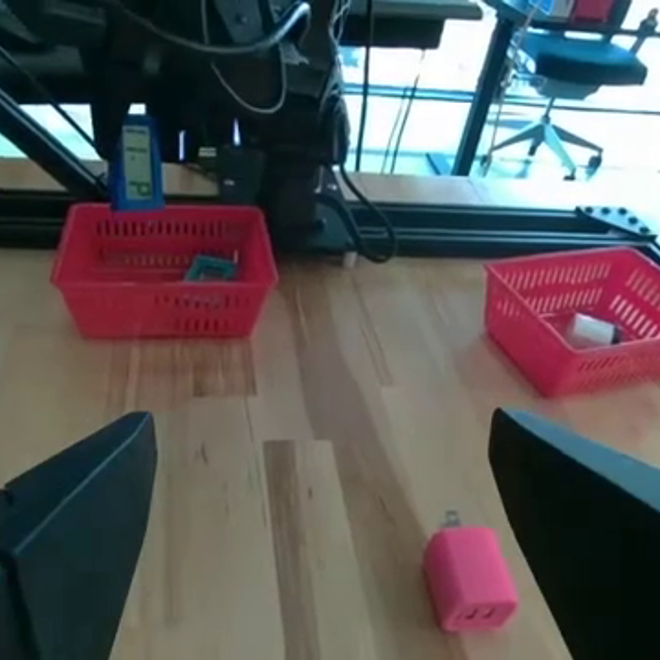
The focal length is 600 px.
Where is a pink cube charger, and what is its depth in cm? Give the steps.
Pixel: (470, 578)
Edge pixels: (429, 589), (507, 568)
Span in the image = √((507 − 429)² + (589 − 568)²) = 81 px
True span ≈ 4.0 cm
Distance = focal length × true span ÷ span in the image = 600 × 4.0 ÷ 81 = 29.6 cm
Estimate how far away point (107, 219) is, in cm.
48.0
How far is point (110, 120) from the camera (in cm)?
36.6
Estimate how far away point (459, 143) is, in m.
2.812
